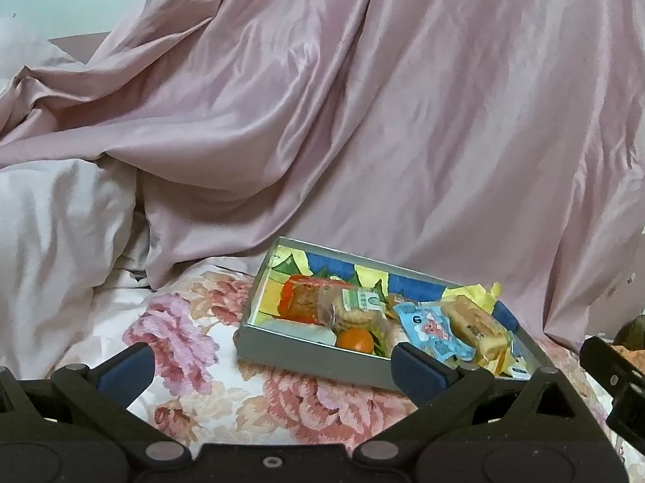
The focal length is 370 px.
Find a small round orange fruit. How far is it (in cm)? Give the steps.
Position in the image: (356, 340)
Edge pixels: (337, 335), (373, 343)
Size in pixels = √((373 - 337)² + (343 - 335)²) = 37 px
Physical size ≈ 3.4 cm
Distance from the camera = focal length × physical size / size in pixels = 370 × 3.4 / 37 = 34.0 cm
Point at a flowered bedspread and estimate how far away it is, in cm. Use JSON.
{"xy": [181, 351], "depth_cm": 34.3}
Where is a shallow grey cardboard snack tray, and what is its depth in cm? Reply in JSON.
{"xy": [308, 361], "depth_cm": 29.5}
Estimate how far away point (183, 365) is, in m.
0.340
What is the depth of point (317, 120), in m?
0.476
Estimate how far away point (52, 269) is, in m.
0.275
